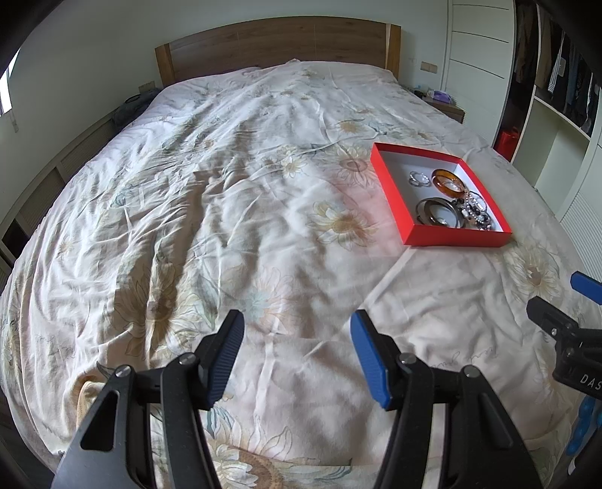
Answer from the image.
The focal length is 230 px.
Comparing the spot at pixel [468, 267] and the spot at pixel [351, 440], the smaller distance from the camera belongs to the spot at pixel [351, 440].
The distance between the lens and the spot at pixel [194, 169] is 0.379 m.
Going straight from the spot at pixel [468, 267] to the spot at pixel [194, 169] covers 0.472 m.
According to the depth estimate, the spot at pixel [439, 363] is 0.177 m from the camera.
